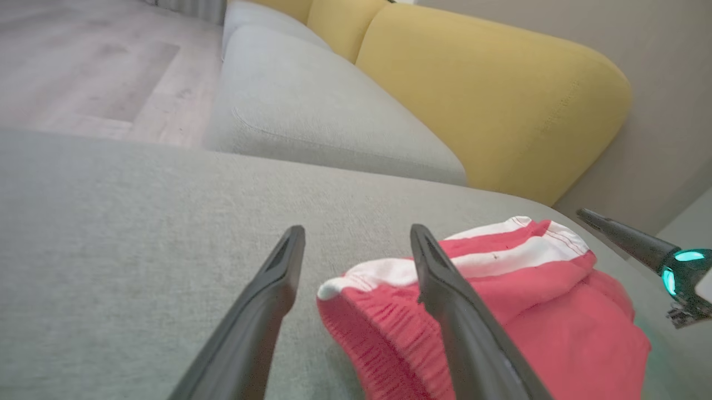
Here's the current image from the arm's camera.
From where the picture was taken, the surface at <259, 331> is about 2.5 inches away.
Between the surface at <278, 86> and the surface at <460, 314>, the object deeper in the scene is the surface at <278, 86>.
Seen from the camera, the surface at <347, 15> lies at a depth of 60.4 inches.
Along the camera's viewing axis, the surface at <67, 290> is 4.5 inches out.
Of the surface at <79, 65> and the surface at <242, 176>, the one sitting further away is the surface at <79, 65>.
The vector from the surface at <347, 15> to the surface at <67, 290> has a length of 72.4 inches.
